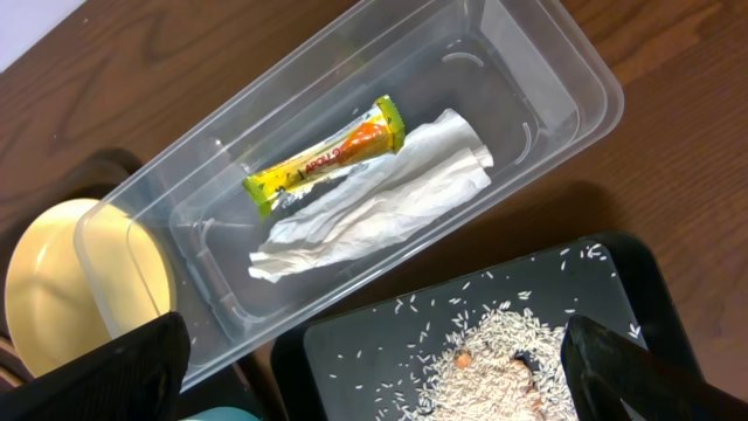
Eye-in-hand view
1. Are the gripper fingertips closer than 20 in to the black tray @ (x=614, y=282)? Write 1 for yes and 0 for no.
1
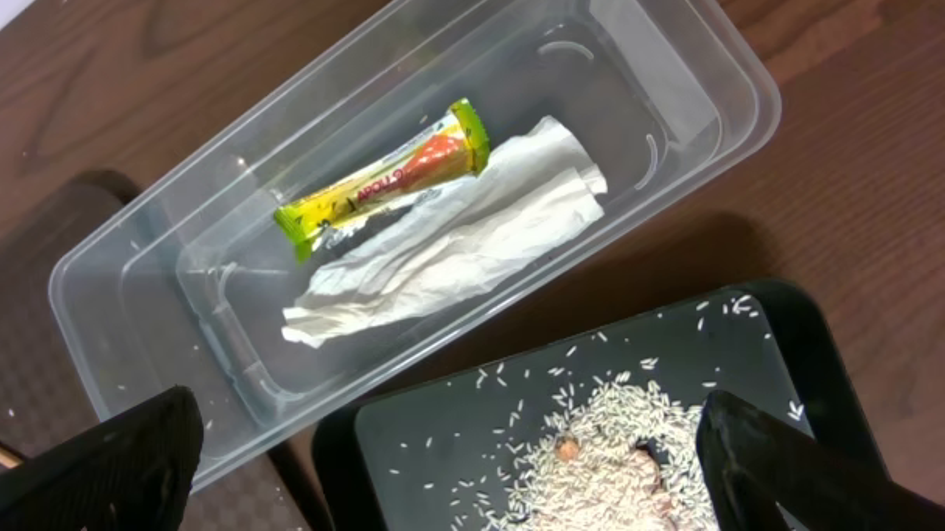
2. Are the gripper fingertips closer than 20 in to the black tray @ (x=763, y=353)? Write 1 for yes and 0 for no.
1
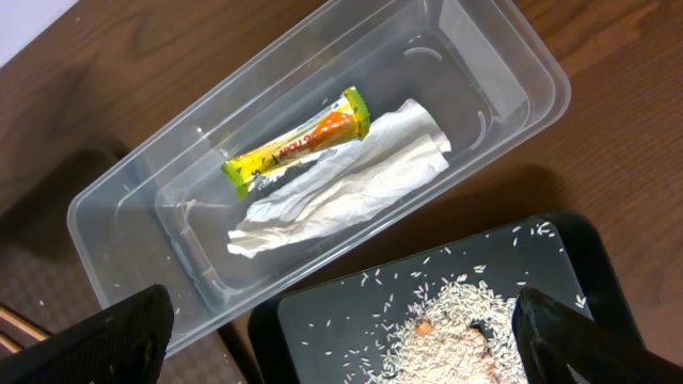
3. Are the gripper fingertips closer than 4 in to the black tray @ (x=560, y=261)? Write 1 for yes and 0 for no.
0
